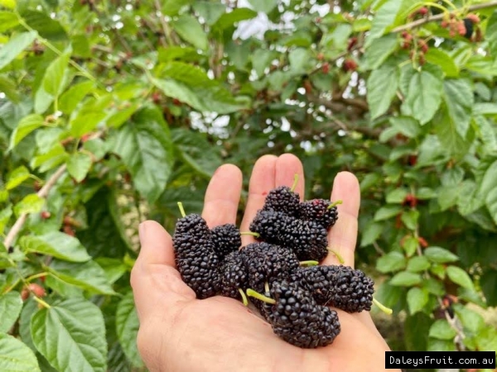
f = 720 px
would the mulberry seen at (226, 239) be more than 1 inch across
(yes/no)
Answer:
No.
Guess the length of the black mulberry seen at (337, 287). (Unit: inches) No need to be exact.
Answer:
1
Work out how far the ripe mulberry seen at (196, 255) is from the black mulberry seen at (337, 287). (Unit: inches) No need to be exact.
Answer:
2
